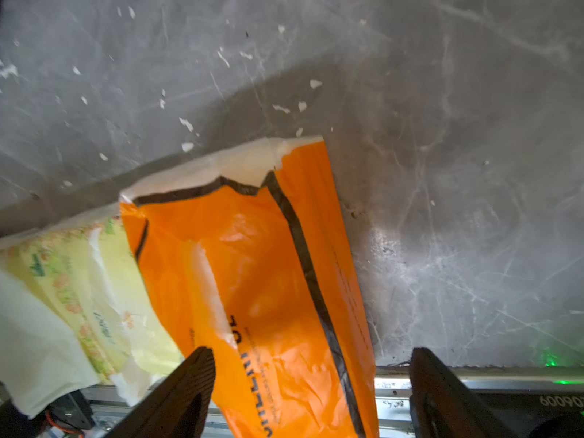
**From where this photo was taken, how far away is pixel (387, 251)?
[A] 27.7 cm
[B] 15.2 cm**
B

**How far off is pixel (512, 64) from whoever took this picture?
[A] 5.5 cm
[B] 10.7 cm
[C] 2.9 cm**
B

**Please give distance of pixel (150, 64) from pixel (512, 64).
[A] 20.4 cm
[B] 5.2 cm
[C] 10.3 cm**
A

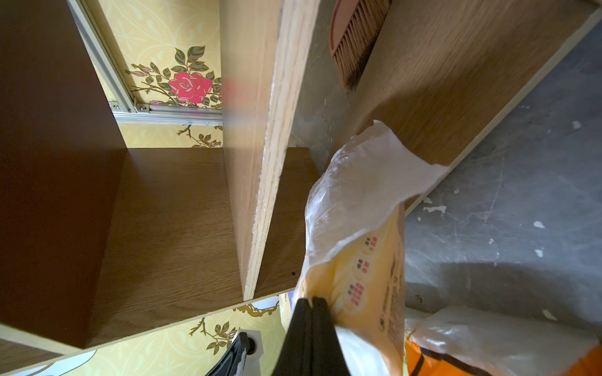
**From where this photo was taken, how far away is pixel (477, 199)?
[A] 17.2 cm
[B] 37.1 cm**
A

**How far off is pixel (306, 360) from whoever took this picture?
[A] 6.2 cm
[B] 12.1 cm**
A

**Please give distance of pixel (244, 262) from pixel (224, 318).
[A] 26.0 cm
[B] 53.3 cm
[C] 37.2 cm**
B

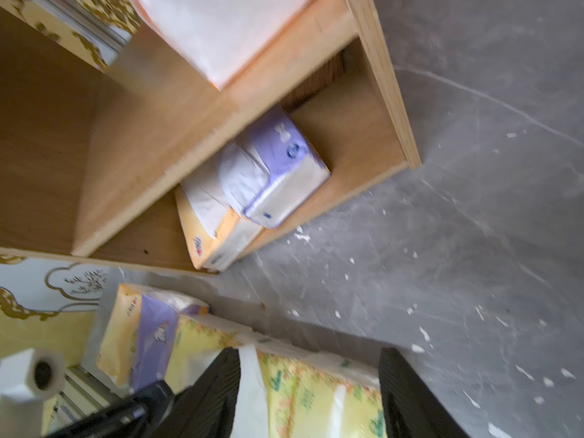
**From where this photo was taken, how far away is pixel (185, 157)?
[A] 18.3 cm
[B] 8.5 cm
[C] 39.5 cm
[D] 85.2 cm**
A

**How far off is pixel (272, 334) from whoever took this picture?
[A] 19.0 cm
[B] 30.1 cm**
B

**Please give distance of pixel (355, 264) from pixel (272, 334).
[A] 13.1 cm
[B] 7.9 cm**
A

